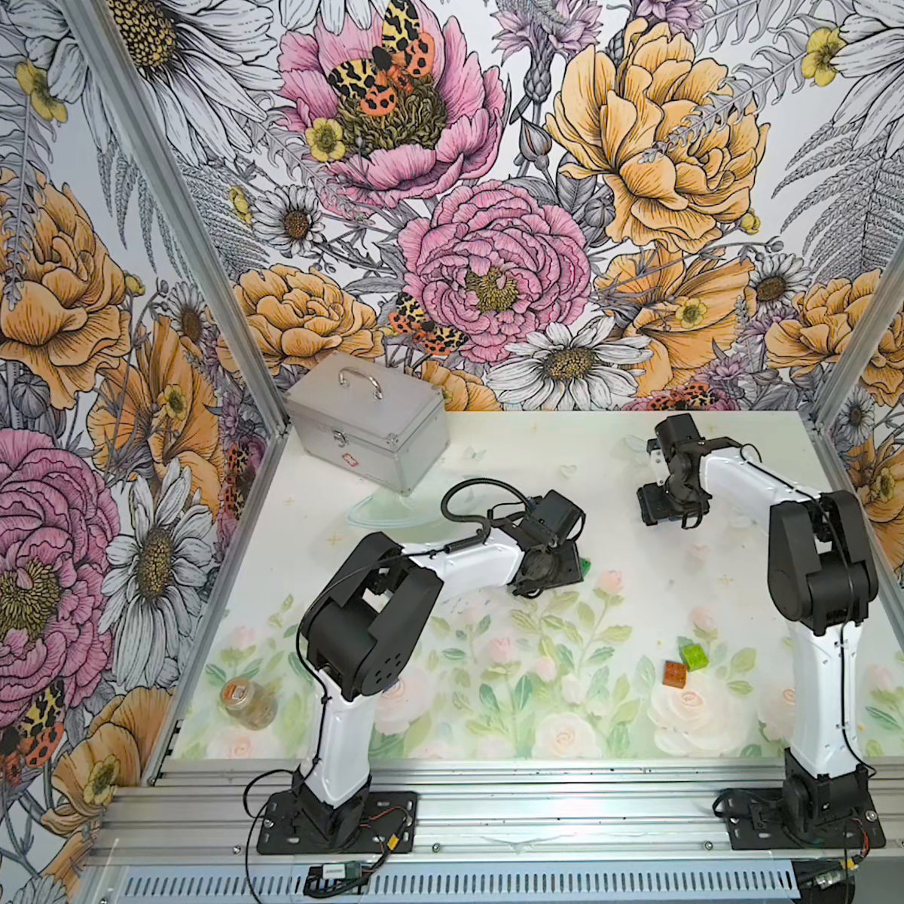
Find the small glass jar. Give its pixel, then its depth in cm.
(254, 706), 80.7 cm
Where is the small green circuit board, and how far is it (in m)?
(347, 876), 0.714 m
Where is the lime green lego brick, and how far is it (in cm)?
(694, 656), 88.9 cm
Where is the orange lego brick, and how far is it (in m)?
(674, 675), 0.867 m
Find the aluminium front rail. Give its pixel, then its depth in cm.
(143, 816), 82.8 cm
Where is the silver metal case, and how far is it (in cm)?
(381, 420), 103.2 cm
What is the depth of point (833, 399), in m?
1.221
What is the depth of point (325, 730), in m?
0.582
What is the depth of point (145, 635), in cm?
84.5
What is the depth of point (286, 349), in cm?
114.4
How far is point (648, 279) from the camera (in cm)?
102.8
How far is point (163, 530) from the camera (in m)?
0.887
